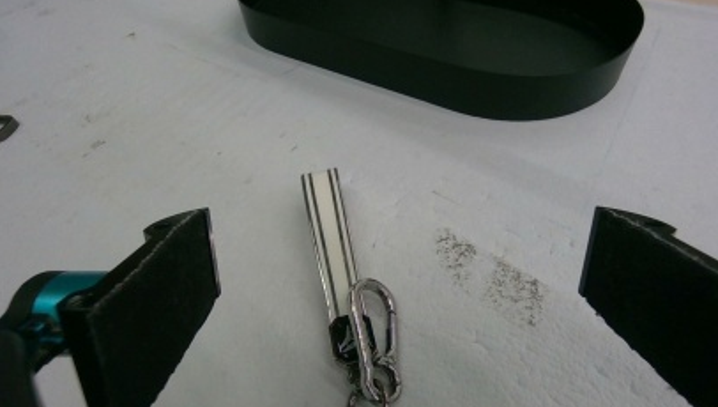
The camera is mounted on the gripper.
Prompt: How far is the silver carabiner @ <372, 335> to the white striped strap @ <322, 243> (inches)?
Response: 1.8

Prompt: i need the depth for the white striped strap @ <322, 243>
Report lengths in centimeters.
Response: 17.0

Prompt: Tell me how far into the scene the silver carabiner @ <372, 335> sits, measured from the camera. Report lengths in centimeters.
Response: 14.5

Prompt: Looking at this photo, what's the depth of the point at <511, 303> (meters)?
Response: 0.153

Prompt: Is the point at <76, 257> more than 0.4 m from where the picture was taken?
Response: no

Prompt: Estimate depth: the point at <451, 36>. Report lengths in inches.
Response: 11.0

